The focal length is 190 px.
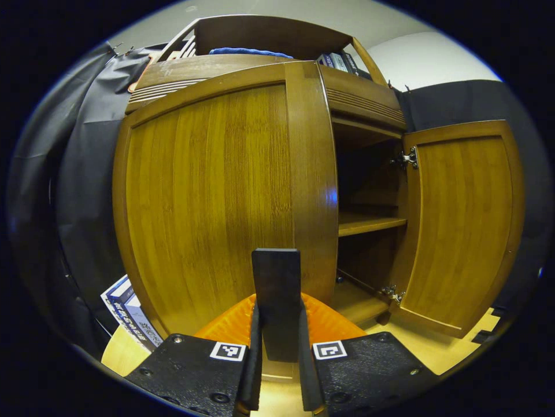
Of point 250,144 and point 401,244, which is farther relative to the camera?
point 401,244

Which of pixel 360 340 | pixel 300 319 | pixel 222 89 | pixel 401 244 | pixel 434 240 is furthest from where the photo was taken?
pixel 401 244

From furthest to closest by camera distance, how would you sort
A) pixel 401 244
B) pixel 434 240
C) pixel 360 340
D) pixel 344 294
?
pixel 344 294, pixel 401 244, pixel 434 240, pixel 360 340

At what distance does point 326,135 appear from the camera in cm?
14.7

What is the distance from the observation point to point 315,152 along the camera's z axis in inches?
5.88

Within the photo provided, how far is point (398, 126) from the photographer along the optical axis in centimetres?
28.8

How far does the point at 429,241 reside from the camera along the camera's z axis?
10.65 inches

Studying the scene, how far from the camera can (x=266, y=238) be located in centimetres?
16.0

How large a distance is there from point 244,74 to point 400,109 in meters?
0.363

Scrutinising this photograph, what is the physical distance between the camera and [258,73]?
5.64 inches

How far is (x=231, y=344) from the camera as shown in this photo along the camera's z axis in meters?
0.064

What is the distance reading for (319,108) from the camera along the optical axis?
145mm

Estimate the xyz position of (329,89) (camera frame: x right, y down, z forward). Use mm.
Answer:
(89, -231, 245)

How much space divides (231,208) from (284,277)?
8.2 cm

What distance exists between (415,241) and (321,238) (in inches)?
11.80

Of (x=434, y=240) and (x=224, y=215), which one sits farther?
(x=434, y=240)

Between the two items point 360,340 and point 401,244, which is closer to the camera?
point 360,340

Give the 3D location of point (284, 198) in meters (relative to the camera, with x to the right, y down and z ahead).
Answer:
(0.006, -0.010, 0.158)

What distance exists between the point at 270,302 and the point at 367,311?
0.409 metres

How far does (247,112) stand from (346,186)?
1.574 ft

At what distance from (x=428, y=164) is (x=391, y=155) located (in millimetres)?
107

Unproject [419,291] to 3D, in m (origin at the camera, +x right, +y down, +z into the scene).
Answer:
(0.309, 0.202, 0.274)

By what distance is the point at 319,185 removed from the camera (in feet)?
0.498
